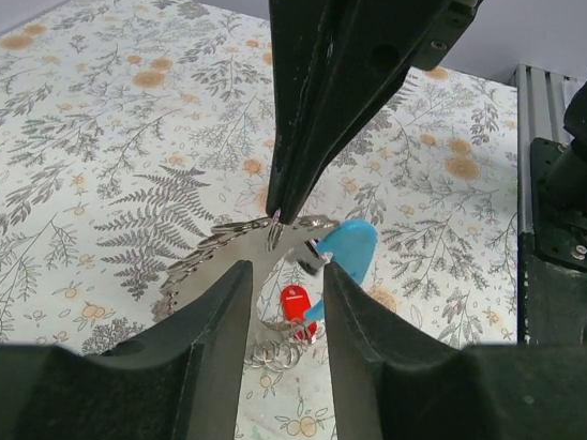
Of the surface at 292,148 and the surface at 326,32, the one nearer the lens is the surface at 326,32.
The z-distance from the camera to the surface at 526,82 is 628 millimetres.
From the viewpoint of this photo, the surface at 342,349 is 100 millimetres away.
